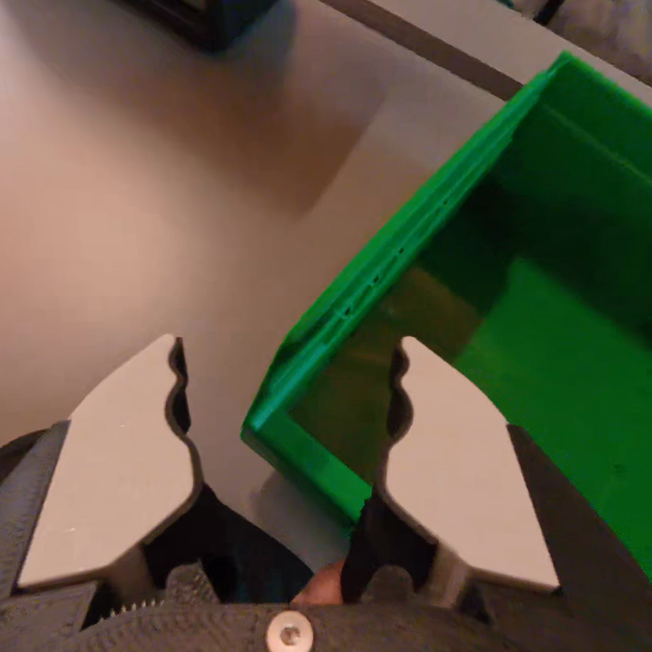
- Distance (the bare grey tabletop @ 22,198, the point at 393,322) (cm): 23.8
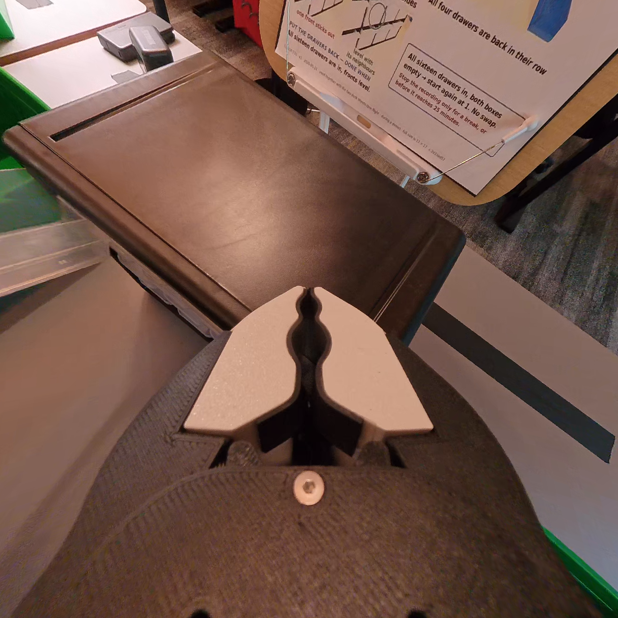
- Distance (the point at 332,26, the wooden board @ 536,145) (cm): 23.0
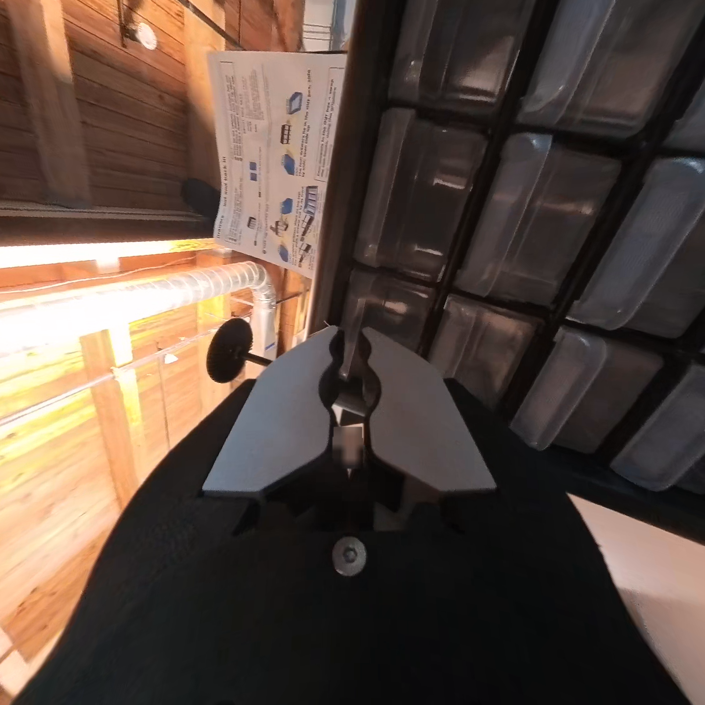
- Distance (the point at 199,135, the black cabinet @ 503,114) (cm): 358.8
